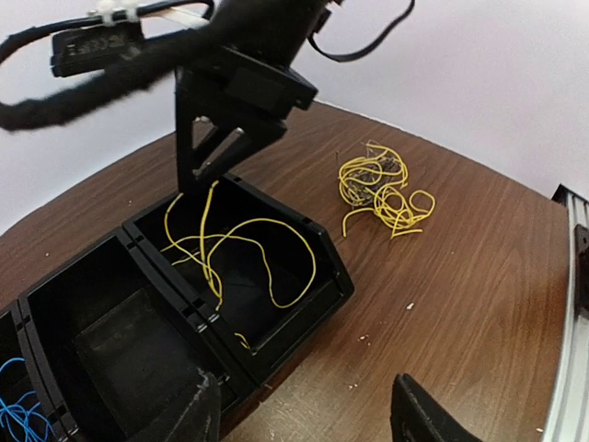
1. Would the black three-part bin at pixel (115, 335) be right of centre in a horizontally flipped copy of this image?
Yes
2. Say someone nudges the black three-part bin at pixel (115, 335) straight away from the middle of the picture. Would it slide right or left?
Left
